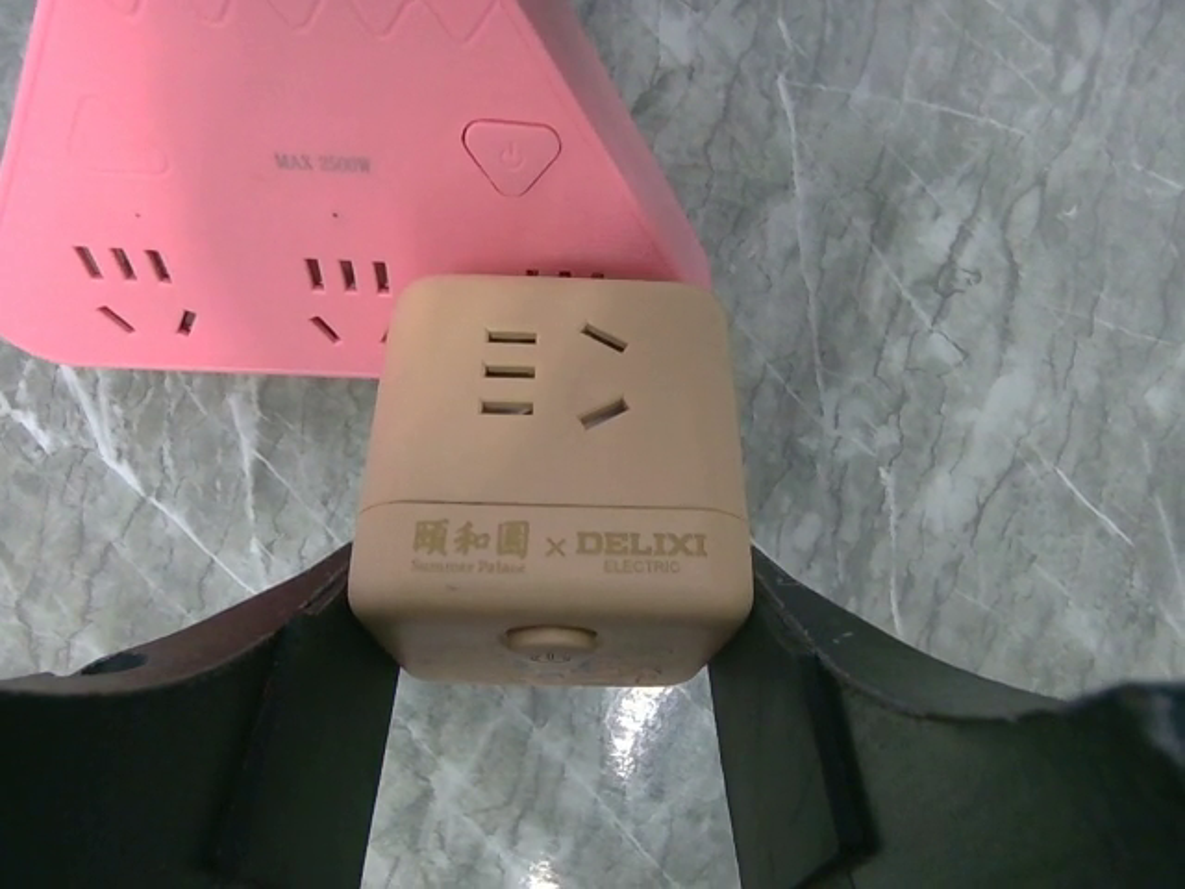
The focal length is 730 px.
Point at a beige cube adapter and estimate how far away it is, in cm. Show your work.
Pixel: (552, 538)
Opposite edges: (365, 477), (743, 484)
Span in pixels = √((743 - 365)² + (484 - 477)²) = 378 px
Actual span ≈ 5.2 cm
Depth = focal length × actual span / span in pixels = 730 × 5.2 / 378 = 10.0 cm
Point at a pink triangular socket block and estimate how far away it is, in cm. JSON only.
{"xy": [232, 176], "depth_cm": 11.9}
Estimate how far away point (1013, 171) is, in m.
0.194
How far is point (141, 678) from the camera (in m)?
0.068
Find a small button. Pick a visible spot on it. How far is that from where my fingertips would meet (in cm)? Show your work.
Where the fingertips would meet: pixel (561, 535), depth ≈ 14.9 cm
Small button: pixel (511, 152), depth ≈ 11.5 cm
Ahead = object depth - fingertip depth = 11.5 - 14.9 = -3.4 cm
Right of the fingertips ≈ -0.7 cm
Down from the fingertips ≈ -6.5 cm
Total distance = √(ahead² + right² + down²) = √((-3.4)² + (-0.7)² + (-6.5)²) = 7.4 cm
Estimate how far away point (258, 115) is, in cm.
11.2
